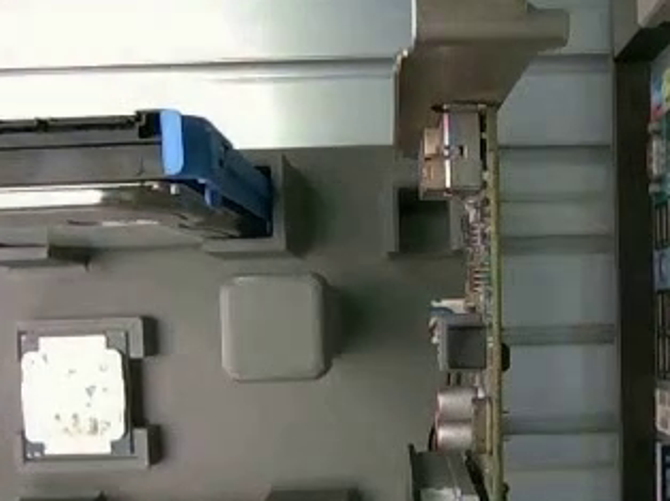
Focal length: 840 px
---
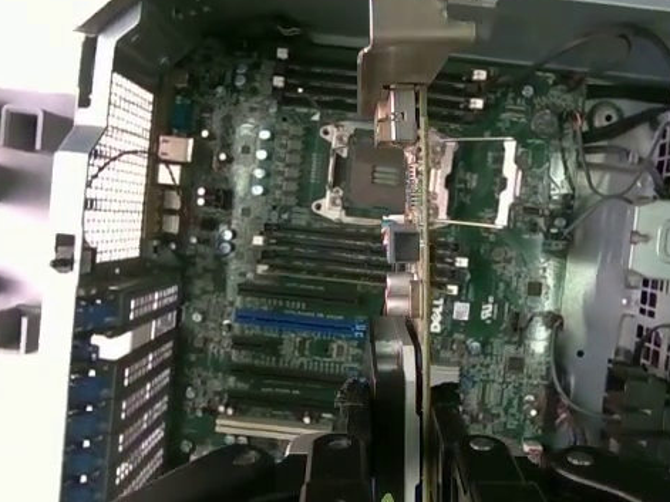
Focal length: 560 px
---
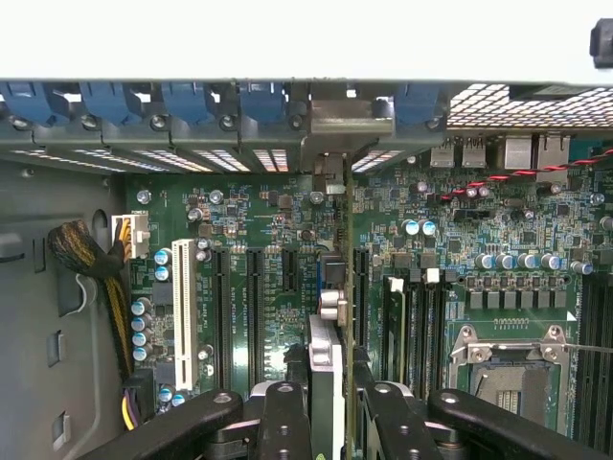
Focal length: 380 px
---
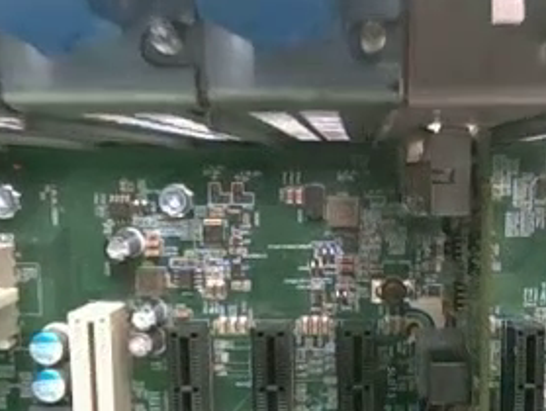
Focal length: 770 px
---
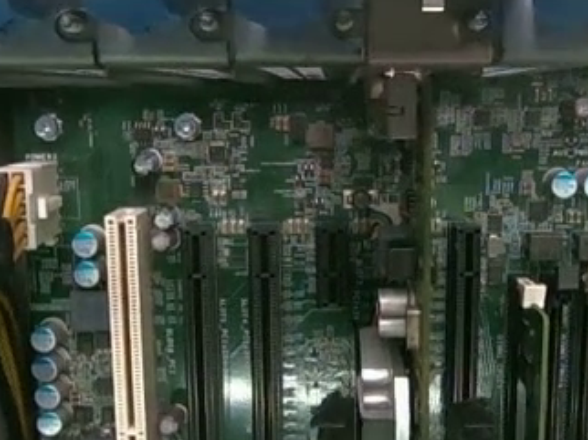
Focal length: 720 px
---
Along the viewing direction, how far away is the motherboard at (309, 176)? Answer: 222 millimetres.
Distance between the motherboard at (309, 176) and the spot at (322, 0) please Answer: 119 millimetres.
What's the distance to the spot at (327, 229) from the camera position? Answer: 221 millimetres.
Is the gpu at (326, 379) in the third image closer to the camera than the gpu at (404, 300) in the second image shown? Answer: Yes.
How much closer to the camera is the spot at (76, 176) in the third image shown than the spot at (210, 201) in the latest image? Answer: 44 millimetres.
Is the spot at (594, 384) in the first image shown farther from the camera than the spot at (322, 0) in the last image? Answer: Yes.
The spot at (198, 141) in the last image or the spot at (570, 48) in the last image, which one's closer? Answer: The spot at (570, 48) in the last image.
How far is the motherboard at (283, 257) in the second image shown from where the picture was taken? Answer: 423 millimetres.
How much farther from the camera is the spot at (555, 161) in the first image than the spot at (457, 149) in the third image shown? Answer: 157 millimetres.
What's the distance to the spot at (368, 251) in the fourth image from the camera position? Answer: 188 millimetres.
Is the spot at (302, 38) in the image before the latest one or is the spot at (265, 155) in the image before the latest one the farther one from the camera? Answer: The spot at (265, 155) in the image before the latest one.
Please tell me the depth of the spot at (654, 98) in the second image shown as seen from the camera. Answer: 416 millimetres.
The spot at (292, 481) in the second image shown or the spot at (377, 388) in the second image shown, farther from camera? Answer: The spot at (377, 388) in the second image shown.
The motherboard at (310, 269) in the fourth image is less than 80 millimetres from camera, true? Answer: No.
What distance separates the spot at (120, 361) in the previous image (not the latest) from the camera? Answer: 187 millimetres.
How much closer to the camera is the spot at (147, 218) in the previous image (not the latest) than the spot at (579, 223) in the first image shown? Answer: 170 millimetres.
